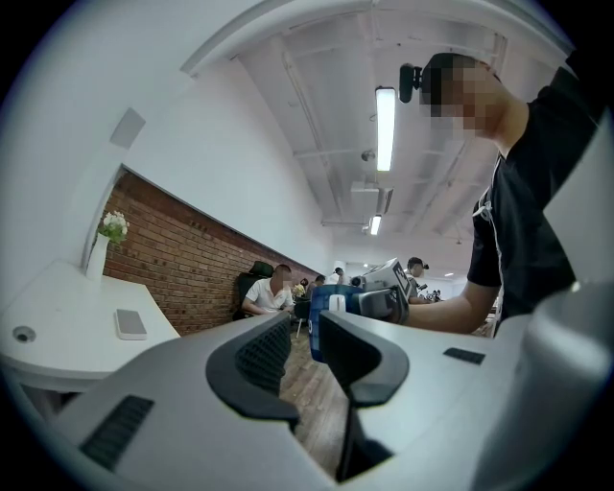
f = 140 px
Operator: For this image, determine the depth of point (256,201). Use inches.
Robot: Close to 61.3 inches.
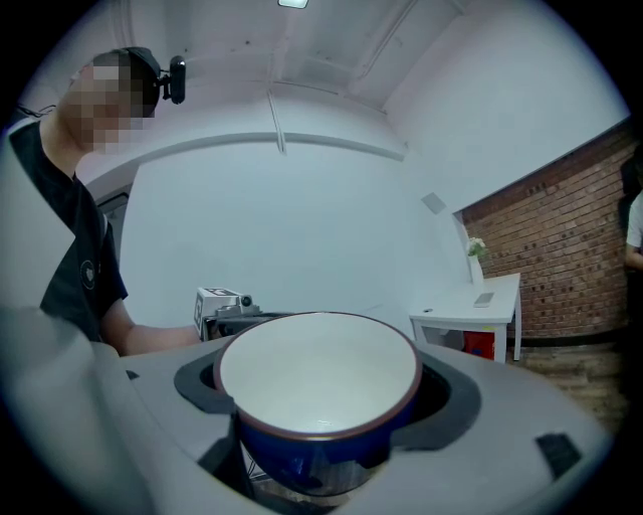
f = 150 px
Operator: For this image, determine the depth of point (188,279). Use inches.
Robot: Close to 21.1 inches.
